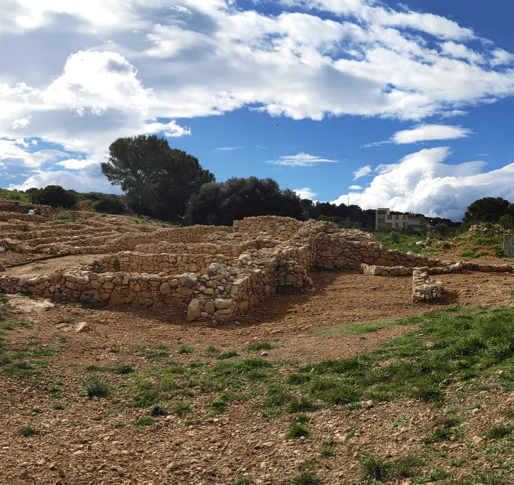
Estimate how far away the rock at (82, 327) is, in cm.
937.5
